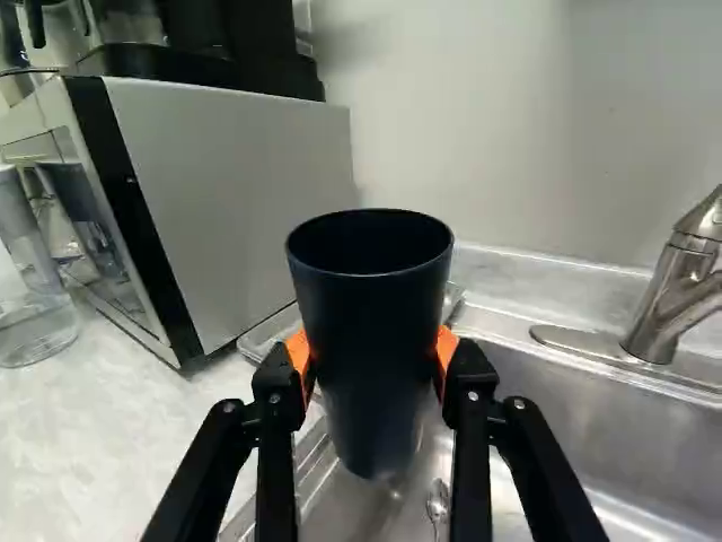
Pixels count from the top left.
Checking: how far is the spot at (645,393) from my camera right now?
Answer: approximately 0.322 metres
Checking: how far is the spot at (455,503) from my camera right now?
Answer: approximately 0.085 metres
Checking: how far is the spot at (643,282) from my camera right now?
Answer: approximately 0.385 metres
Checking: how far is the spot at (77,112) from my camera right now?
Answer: approximately 0.200 metres
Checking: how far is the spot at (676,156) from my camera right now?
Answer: approximately 0.333 metres
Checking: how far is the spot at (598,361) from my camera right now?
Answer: approximately 0.358 metres
